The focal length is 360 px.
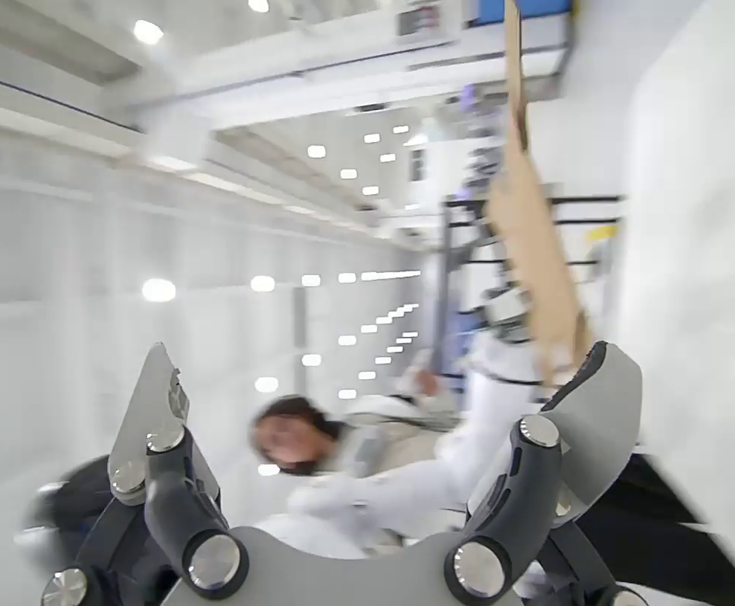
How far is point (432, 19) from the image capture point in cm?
367.1

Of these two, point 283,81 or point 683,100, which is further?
point 283,81

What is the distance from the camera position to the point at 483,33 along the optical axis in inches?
143.67

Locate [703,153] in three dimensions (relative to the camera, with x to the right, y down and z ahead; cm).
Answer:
(41.2, -18.4, 42.3)

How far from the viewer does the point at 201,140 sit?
14.050 ft

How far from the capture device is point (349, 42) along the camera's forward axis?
12.537ft

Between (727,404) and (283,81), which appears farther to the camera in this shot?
(283,81)

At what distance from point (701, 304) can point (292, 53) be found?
15.032 ft

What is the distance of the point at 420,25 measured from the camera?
3.70 metres

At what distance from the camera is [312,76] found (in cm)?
393.3

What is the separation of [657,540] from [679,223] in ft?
2.27

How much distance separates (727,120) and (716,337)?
240 mm

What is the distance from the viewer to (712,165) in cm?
40.5

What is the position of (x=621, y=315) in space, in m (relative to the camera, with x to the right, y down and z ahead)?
(0.501, 0.027, 0.698)

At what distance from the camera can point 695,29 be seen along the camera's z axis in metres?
0.42

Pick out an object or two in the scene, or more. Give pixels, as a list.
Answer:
- carton (533, 259)

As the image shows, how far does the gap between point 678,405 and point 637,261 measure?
27.5 cm
